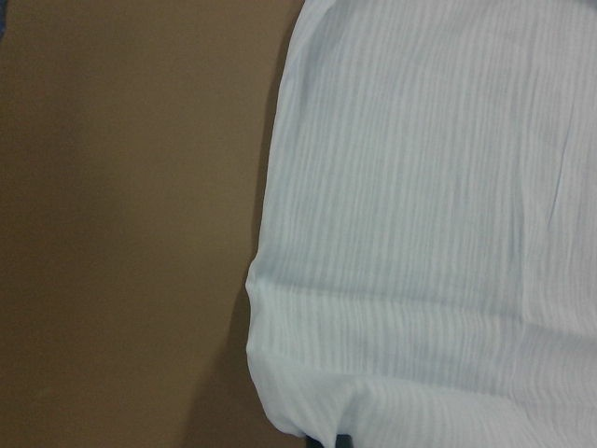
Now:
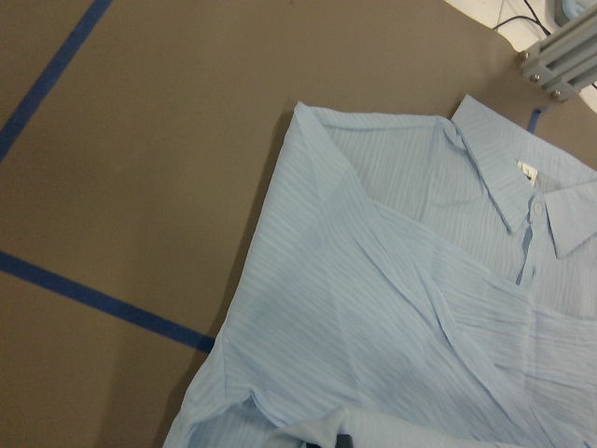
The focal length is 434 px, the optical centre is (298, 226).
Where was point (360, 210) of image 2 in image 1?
out of view
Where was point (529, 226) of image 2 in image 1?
out of view
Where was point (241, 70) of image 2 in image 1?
out of view
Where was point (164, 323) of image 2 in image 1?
out of view
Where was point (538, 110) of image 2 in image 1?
out of view
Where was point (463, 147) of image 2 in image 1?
out of view
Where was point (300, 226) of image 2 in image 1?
out of view
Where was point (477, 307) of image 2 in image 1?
out of view
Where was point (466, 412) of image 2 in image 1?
out of view
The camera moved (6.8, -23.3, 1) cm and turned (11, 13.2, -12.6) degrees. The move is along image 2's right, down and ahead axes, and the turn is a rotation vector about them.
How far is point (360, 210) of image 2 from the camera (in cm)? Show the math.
Match in image 1: out of view, so can't triangulate
Estimated depth ≈ 35.5 cm
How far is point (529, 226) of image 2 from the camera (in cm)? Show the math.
Match in image 1: out of view, so can't triangulate
Estimated depth ≈ 42.5 cm
